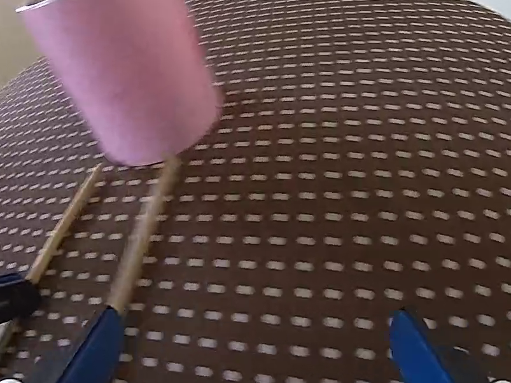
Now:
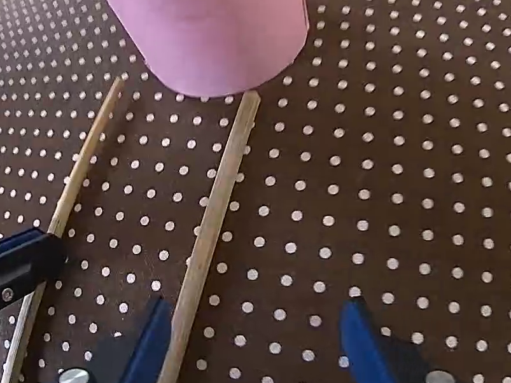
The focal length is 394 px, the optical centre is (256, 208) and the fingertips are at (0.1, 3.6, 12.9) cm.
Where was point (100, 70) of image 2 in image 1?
[75, 163]
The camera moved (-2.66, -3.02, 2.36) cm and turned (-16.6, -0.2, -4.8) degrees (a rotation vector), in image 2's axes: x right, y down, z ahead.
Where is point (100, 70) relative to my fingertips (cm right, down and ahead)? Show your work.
In image 1: (75, 163)
Lens distortion: too large to triangulate
Estimated depth: about 17.5 cm
Right of the camera: about -7.7 cm
Down from the camera: about -6.8 cm
From the fingertips = (right, down, depth) - fingertips = (-7.7, -6.8, 17.5) - (0.1, 3.6, 12.9) = (-7.8, -10.4, 4.6) cm
Between the fingers? no
